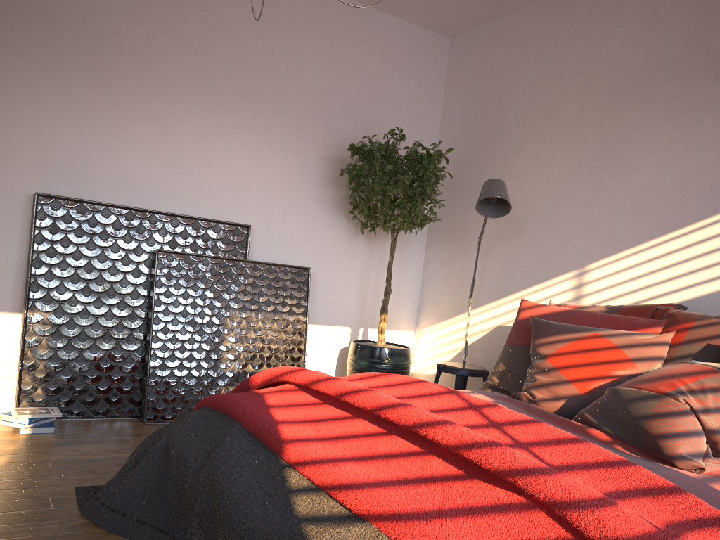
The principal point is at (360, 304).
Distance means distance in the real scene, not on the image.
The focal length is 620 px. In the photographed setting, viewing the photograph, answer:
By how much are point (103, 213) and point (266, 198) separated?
1.05m

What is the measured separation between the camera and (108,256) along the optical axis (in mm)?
3591

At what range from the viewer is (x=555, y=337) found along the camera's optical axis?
109 inches

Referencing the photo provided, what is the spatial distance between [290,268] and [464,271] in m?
1.27

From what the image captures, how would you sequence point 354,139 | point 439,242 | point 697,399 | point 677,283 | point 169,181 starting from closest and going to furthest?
point 697,399 < point 677,283 < point 169,181 < point 354,139 < point 439,242

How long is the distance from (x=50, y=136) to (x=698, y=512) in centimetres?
353

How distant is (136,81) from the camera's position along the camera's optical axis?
12.1 ft

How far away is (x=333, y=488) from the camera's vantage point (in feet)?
4.83

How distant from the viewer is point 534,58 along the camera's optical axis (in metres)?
4.06

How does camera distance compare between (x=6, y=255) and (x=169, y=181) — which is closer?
(x=6, y=255)

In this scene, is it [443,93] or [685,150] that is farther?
[443,93]

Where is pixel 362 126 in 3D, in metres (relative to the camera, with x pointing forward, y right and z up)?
(4.50, 0.02, 1.29)

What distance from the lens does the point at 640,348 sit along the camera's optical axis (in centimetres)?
262

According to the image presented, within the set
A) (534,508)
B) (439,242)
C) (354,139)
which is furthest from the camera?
(439,242)

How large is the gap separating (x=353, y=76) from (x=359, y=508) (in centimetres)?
369

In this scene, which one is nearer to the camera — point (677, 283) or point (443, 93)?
point (677, 283)

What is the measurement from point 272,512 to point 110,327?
7.94 ft

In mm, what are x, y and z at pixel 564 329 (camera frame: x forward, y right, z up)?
(2806, 920, -113)

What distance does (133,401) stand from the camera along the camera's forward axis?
3.69m

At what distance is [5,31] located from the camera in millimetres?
3313

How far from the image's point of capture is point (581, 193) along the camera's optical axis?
3.66m

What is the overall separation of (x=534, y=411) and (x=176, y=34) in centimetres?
304

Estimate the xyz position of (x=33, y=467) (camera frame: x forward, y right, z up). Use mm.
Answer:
(2699, -1416, -707)
